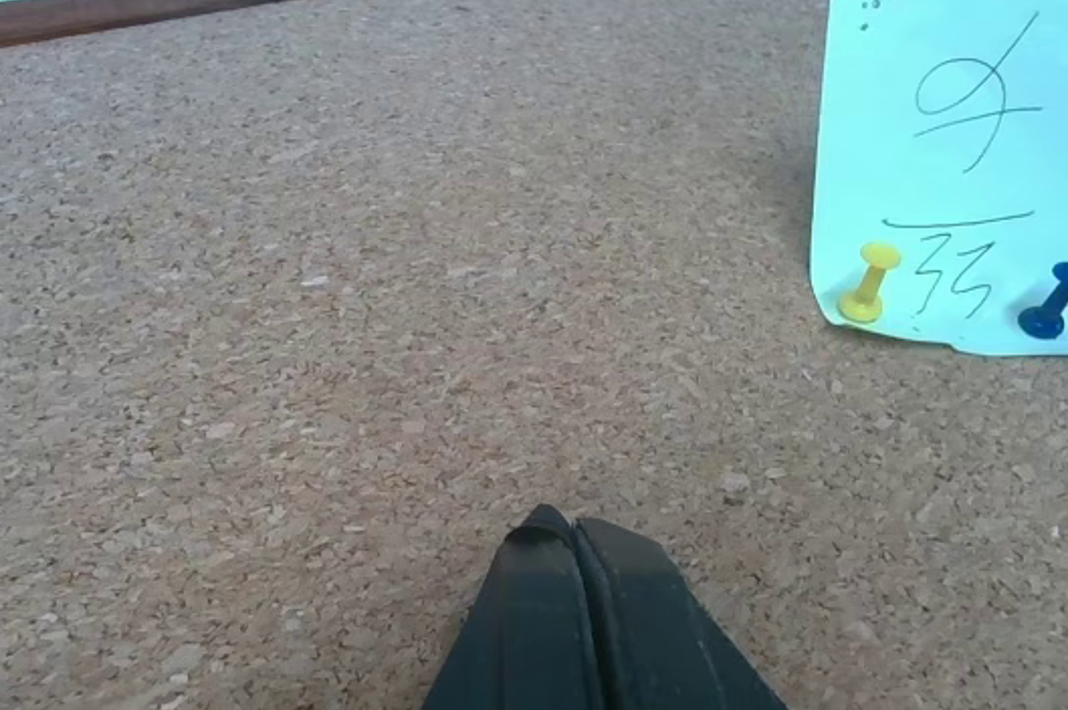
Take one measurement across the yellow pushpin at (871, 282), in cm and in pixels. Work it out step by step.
Actual size: about 1.4 cm
Opposite edges: (854, 321), (888, 245)
Size in pixels = sqrt((888 - 854)^2 + (321 - 245)^2) = 83 px
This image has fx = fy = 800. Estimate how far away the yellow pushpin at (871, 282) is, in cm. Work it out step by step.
Depth = focal length * actual size / size in pixels = 800 * 1.4 / 83 = 13.5 cm
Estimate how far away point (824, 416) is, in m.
0.128
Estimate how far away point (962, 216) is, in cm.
15.1
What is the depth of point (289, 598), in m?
0.099
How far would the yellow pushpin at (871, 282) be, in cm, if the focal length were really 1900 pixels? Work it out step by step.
Depth = focal length * actual size / size in pixels = 1900 * 1.4 / 83 = 32.0 cm
